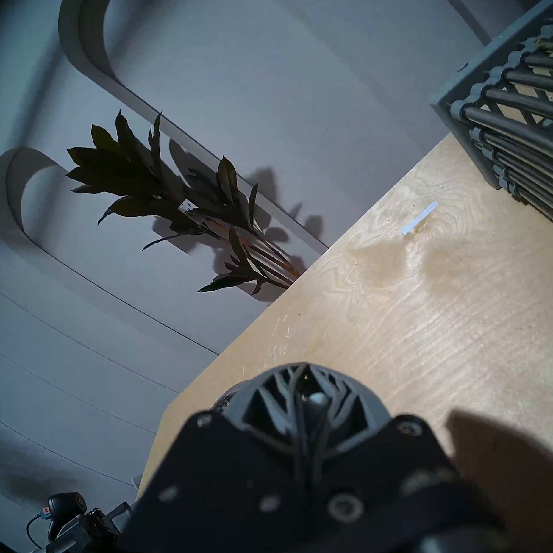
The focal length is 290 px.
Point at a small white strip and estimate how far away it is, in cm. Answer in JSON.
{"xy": [410, 226], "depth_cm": 28.4}
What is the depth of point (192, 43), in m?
1.210
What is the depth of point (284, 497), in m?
0.056
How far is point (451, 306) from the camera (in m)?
0.193
